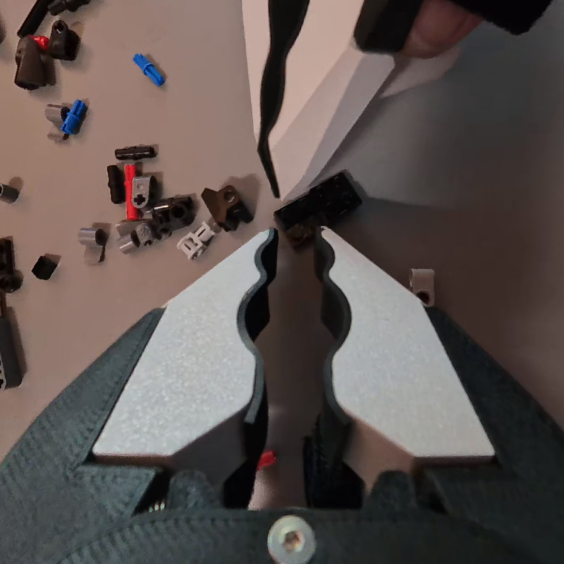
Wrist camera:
The z-distance from the camera to the table located at <559, 260> is 14.4 cm.
Of the black plate located at <318, 207> and the spot at <525, 9>, the lower depth value goes to the spot at <525, 9>.
The distance from the camera to the spot at <236, 4> is 17.2 cm.
Measured from the camera, the farther of the spot at <417, 415> and the spot at <247, 472> is the spot at <247, 472>.
The z-distance from the camera to the spot at <283, 269> is 16.0 cm.
The camera's distance to the spot at <199, 135> comes out to 17.0 cm.
The depth of the spot at <48, 295> is 17.3 cm.
Measured point to point, the black plate located at <318, 207> and the table located at <559, 260> are 9.4 cm apart.
